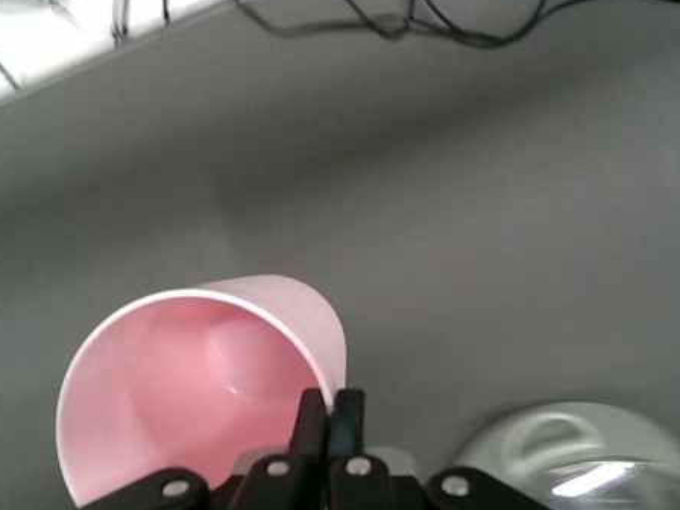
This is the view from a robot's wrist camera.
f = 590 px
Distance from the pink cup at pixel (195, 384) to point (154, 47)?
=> 46.8 centimeters
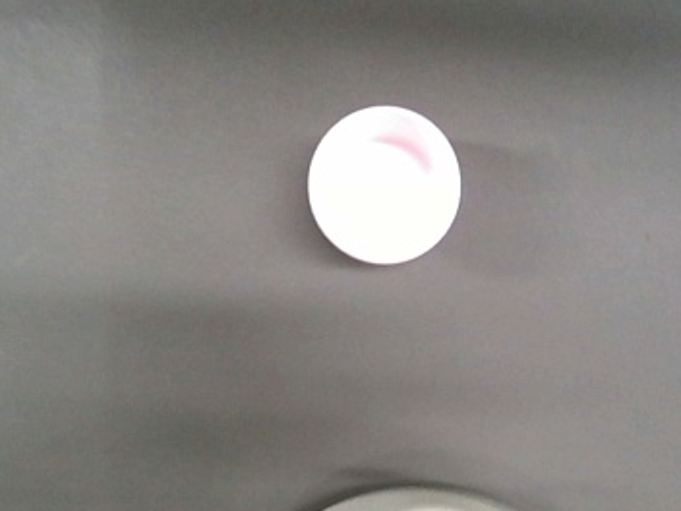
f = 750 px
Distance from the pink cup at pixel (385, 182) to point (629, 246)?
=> 15.6 centimeters
